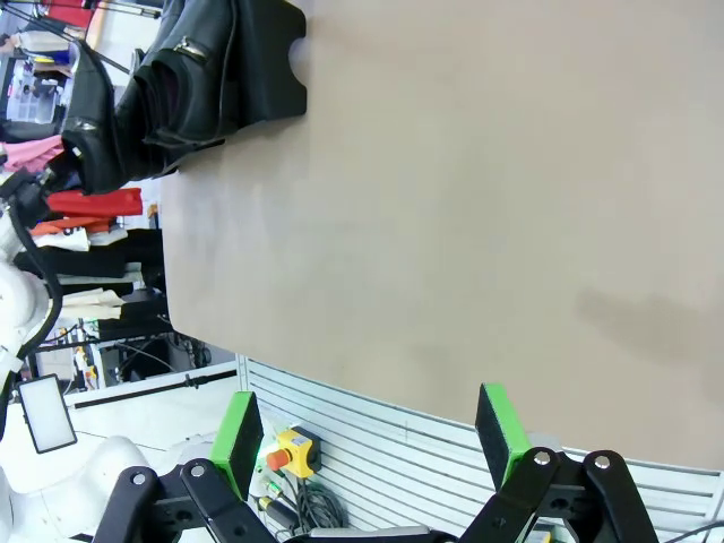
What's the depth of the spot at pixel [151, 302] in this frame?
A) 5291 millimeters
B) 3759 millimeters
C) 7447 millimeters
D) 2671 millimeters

D)

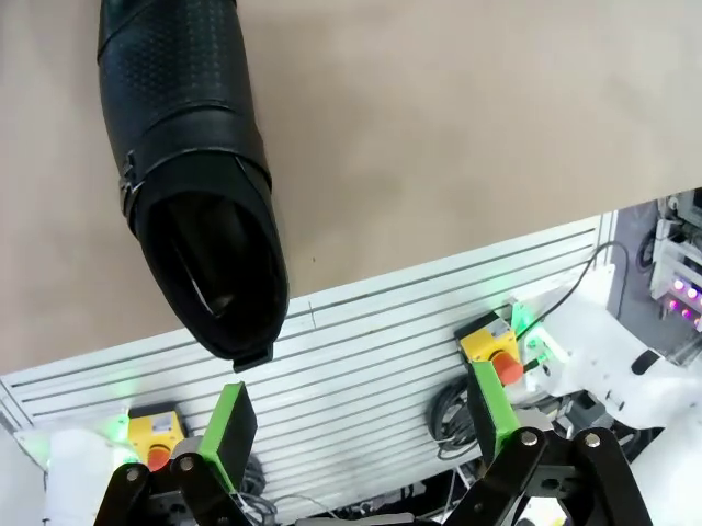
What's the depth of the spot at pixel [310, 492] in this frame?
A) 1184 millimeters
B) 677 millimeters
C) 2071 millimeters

B)

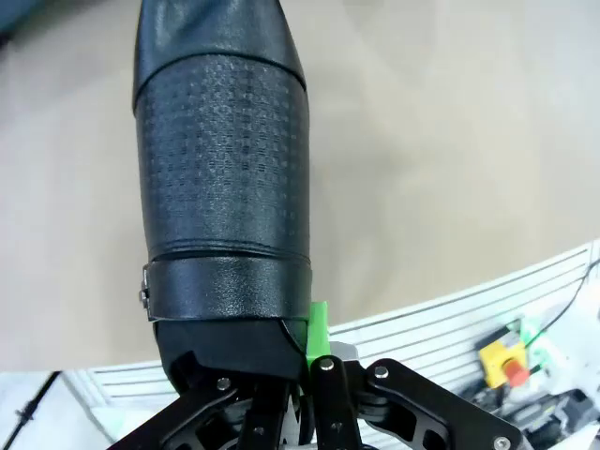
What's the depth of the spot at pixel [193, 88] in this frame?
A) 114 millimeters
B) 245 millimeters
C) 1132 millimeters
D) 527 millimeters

A)

